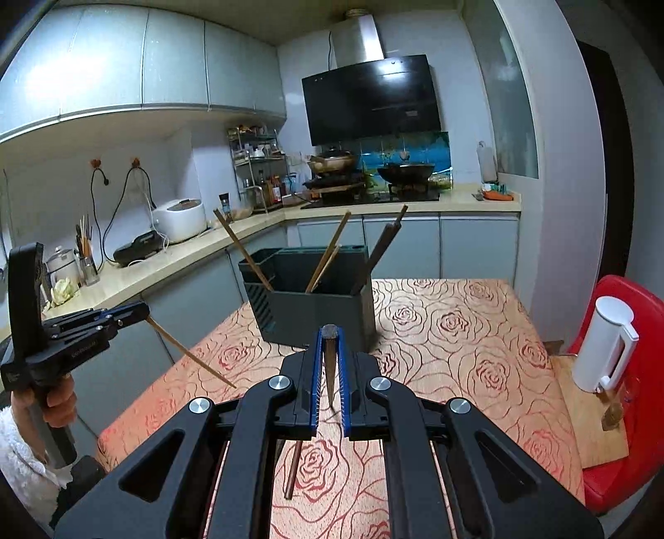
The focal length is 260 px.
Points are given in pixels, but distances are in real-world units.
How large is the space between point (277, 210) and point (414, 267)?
916mm

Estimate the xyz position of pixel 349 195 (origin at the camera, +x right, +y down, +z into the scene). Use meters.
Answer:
(0.108, -0.426, 1.389)

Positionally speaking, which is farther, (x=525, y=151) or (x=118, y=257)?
(x=118, y=257)

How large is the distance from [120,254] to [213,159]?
2.556ft

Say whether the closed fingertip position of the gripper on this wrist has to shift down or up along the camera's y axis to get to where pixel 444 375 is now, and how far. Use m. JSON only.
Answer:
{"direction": "down", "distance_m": 0.111}

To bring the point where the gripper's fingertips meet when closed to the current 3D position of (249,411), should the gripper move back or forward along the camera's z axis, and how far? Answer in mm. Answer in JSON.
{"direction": "back", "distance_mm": 67}

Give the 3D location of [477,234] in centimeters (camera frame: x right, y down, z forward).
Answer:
(65.5, -16.8, 99.3)

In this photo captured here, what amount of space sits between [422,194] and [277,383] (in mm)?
1340

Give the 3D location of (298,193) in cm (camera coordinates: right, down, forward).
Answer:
(-22.2, -55.0, 171.8)

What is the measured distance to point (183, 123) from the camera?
1.084m

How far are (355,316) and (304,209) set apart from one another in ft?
3.590

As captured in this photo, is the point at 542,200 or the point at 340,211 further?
the point at 340,211

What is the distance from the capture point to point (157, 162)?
119.6 cm

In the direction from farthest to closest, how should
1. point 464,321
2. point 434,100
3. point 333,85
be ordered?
point 333,85
point 434,100
point 464,321

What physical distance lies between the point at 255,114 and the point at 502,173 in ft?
5.021

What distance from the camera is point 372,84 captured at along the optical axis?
123.7 centimetres

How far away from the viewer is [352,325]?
1.213 ft

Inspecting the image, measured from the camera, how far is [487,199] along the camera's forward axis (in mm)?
1000

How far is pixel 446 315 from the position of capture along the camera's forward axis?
45.1 centimetres

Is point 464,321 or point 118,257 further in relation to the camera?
point 118,257

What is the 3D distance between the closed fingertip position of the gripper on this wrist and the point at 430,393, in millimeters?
246

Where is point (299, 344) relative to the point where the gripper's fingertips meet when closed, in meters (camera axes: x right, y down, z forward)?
(-0.056, 0.091, 0.307)

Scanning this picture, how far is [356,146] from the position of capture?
1573 mm

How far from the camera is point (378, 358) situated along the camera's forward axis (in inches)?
15.09

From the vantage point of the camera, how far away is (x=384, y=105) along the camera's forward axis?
4.193 ft

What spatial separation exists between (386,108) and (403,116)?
0.379 ft

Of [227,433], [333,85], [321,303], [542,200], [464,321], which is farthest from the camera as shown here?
[333,85]
